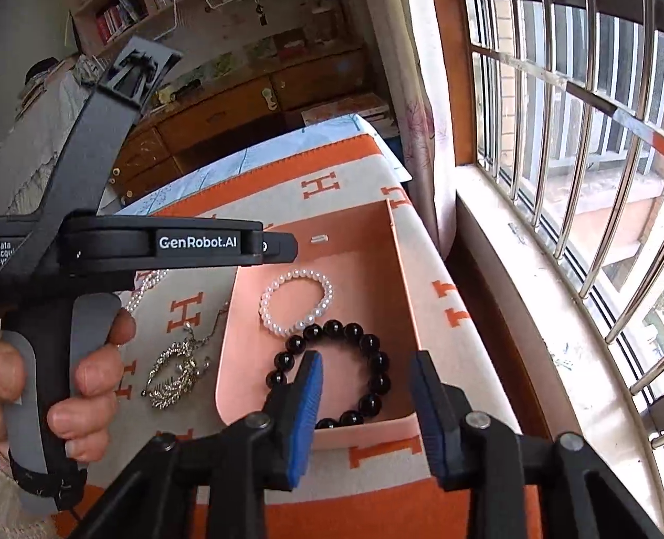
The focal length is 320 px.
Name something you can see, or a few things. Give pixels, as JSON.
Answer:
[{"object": "white pearl bracelet", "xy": [297, 302]}, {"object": "pink tray", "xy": [401, 281]}, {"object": "black bead bracelet", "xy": [333, 370]}]

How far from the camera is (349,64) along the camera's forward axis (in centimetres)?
95.9

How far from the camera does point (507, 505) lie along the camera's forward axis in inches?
1.67

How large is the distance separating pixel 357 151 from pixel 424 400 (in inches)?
15.82

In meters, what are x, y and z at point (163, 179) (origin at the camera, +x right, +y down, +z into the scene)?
(-0.733, -0.387, 1.208)

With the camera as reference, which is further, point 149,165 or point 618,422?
point 149,165

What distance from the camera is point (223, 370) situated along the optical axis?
19.5 centimetres

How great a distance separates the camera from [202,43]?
1.235 metres

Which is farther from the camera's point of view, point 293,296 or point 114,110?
point 293,296

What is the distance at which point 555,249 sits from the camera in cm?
60.4

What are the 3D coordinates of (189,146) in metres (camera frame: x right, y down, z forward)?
(-0.580, -0.488, 1.128)

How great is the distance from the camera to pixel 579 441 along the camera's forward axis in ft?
0.182

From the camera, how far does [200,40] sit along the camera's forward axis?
1.218 m

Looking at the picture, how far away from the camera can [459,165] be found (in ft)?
3.134

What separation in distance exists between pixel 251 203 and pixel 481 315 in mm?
749

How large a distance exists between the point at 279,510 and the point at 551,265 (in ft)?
2.355

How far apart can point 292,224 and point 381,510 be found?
0.743 ft

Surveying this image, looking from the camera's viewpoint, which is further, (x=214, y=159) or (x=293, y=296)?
(x=214, y=159)
